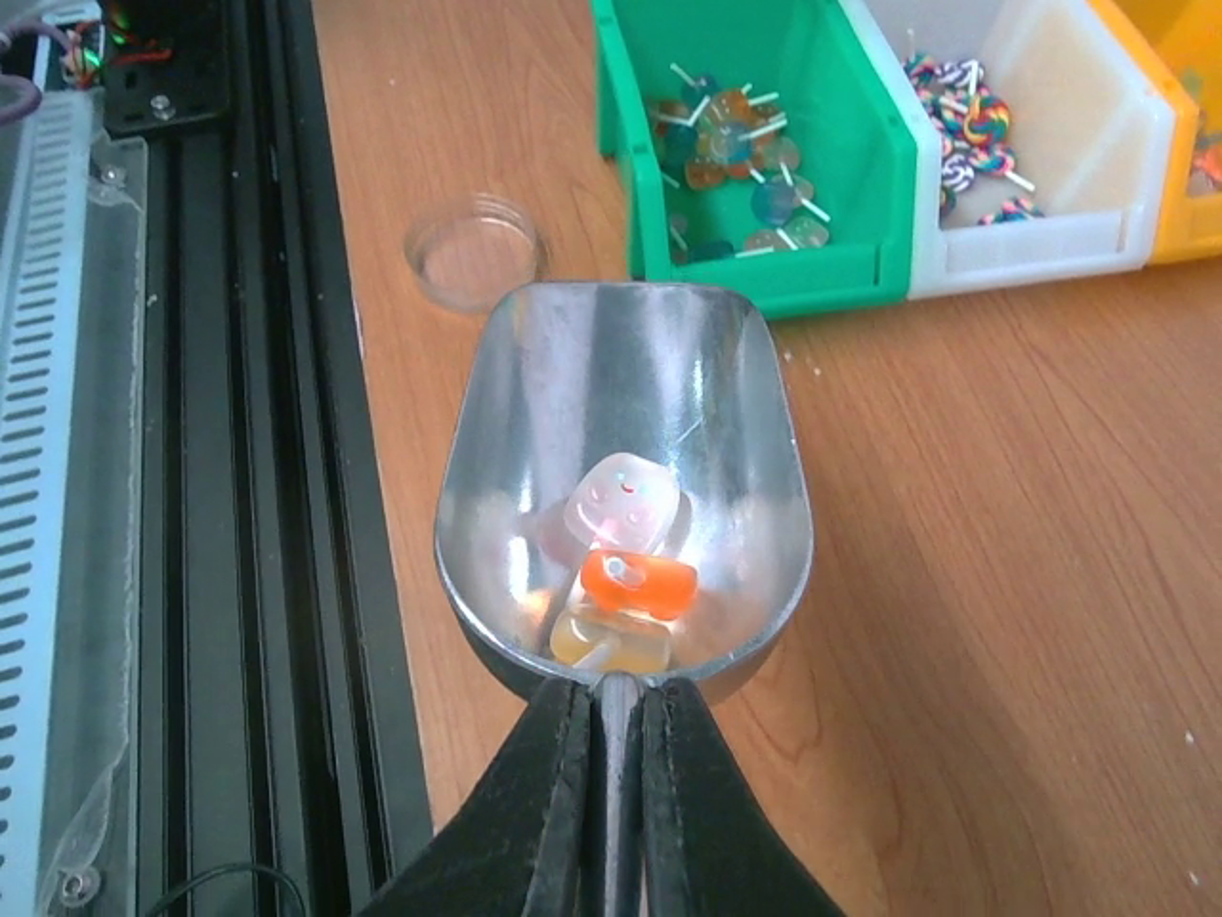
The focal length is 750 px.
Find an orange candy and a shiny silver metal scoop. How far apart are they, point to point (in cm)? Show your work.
Orange candy: pixel (621, 581), depth ≈ 11.9 cm
Shiny silver metal scoop: pixel (659, 373), depth ≈ 14.5 cm
Offset across the image ≈ 3.7 cm
Depth offset = 14.5 − 11.9 = 2.6 cm
Straight-line distance = √(offset across the image² + depth offset²) = √(3.7² + 2.6²) = 4.5 cm
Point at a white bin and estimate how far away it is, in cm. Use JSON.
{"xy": [1093, 128], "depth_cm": 36.0}
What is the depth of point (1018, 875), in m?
0.26
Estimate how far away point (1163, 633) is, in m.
0.30
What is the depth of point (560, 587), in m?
0.12
